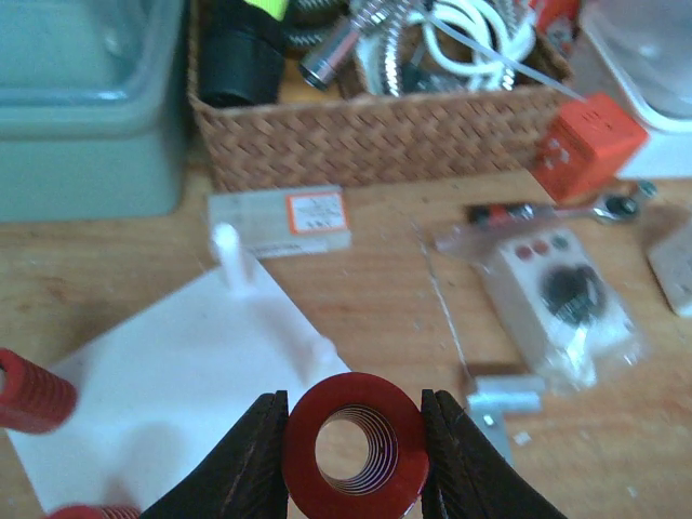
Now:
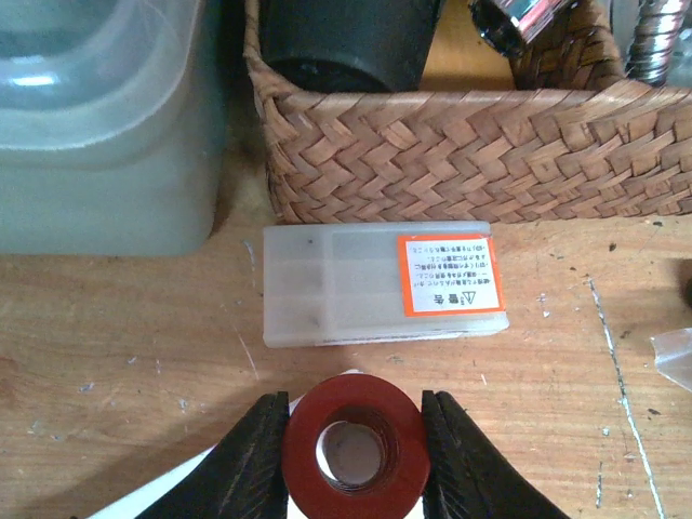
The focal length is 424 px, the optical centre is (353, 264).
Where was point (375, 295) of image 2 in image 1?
[273, 225]
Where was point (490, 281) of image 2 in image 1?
[340, 214]
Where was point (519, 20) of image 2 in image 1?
[316, 73]
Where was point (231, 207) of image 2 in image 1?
[190, 193]
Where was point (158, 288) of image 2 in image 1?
[147, 237]
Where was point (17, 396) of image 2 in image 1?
[65, 297]
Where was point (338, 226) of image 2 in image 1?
[251, 193]
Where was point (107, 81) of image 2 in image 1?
[134, 96]
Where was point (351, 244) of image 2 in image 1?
[259, 201]
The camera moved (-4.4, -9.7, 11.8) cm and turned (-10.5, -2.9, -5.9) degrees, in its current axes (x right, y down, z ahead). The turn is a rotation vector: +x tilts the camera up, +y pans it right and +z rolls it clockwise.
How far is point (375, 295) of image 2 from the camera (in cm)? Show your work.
Match in image 1: (273, 225)
Lens distortion: small
With the camera's turn undone = (273, 225) rotated by (10.5, 2.9, 5.9) degrees = (301, 138)
Parallax in y = 138 - 295 = -157 px
Pixels from centre = 138 - 264 = -126 px
Depth = (focal length · move down - pixels from centre · move ahead) / parallax = (424 · (-9.7) - (-126) · 11.8) / (-157) = (-4112.8 - (-1486.8)) / (-157) = -2626 / (-157) = 16.7 cm
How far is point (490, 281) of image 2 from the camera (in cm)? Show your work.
Match in image 1: (340, 214)
Lens distortion: small
With the camera's turn undone = (340, 214) rotated by (10.5, 2.9, 5.9) degrees = (371, 133)
Parallax in y = 133 - 281 = -148 px
Pixels from centre = 133 - 264 = -131 px
Depth = (focal length · move down - pixels from centre · move ahead) / parallax = (424 · (-9.7) - (-131) · 11.8) / (-148) = (-4112.8 - (-1545.8)) / (-148) = -2567 / (-148) = 17.3 cm
